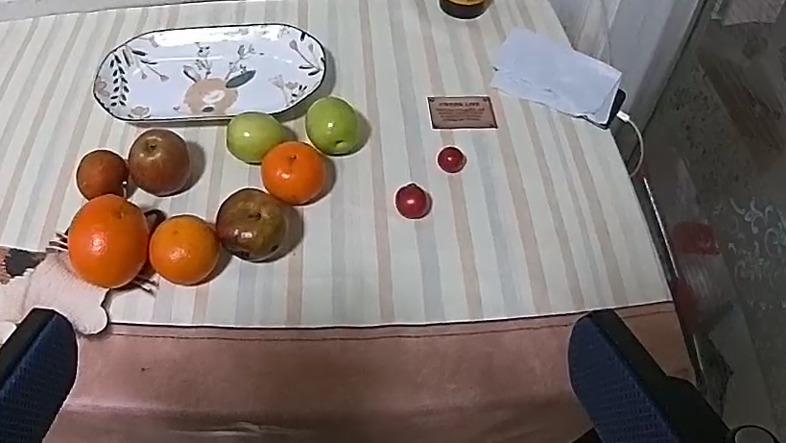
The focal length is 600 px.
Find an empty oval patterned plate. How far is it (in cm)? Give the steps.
Position in the image: (212, 75)
Edge pixels: (92, 82), (328, 68)
Size in pixels = √((328 − 92)² + (82 − 68)²) = 236 px
Real size ≈ 28.4 cm
Depth = focal length × real size / size in pixels = 600 × 28.4 / 236 = 72.2 cm
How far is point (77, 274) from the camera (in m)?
0.507
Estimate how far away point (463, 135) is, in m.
0.637
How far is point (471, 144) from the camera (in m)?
0.627
